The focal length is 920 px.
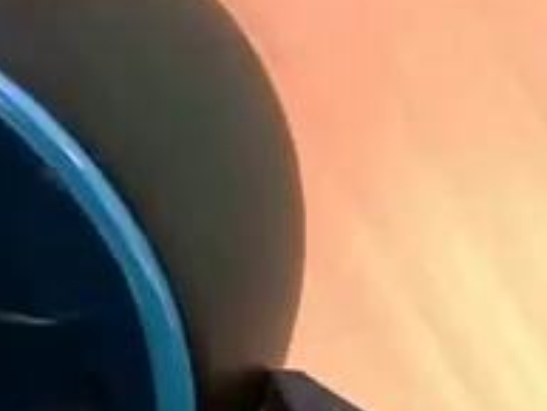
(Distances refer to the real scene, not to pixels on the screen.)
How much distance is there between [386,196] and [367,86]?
0.022 m

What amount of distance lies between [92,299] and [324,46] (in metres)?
0.071

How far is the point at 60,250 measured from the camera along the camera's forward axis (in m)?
0.143

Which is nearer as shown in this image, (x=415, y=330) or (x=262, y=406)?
(x=262, y=406)

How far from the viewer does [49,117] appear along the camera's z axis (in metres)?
0.080

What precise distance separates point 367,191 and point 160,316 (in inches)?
4.32

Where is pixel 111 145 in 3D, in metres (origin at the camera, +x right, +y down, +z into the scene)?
(-0.015, -0.005, 0.084)

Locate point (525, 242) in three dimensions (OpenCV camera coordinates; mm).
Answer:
(48, 8, 192)

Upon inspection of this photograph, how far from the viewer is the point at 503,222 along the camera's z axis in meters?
0.191

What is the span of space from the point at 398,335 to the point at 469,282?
18mm

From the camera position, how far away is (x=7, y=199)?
0.471ft

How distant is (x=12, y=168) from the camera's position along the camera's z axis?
0.466 feet

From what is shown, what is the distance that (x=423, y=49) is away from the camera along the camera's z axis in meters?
0.182

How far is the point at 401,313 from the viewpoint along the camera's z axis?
7.72 inches

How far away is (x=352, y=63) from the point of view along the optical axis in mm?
183

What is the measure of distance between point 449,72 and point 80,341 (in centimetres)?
8.8

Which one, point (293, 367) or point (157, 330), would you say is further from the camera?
point (293, 367)

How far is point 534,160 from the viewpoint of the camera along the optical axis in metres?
0.187

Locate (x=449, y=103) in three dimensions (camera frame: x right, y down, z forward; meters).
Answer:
(0.032, -0.019, 0.184)
